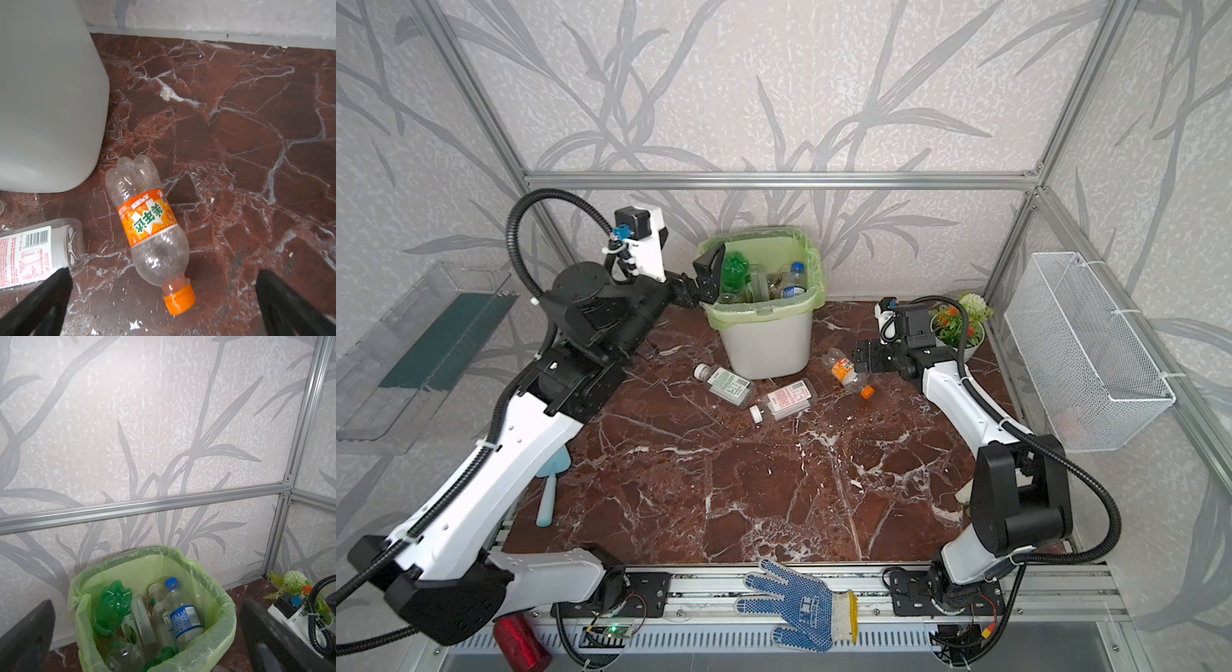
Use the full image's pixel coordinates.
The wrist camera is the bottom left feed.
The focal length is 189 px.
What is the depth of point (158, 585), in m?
0.488
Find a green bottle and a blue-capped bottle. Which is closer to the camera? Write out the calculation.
Green bottle: pixel (111, 606), depth ≈ 34.6 cm
Blue-capped bottle: pixel (180, 616), depth ≈ 38.4 cm
Depths: 34.6 < 38.4
Closer to the camera: green bottle
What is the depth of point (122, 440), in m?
0.482
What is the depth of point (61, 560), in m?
0.523
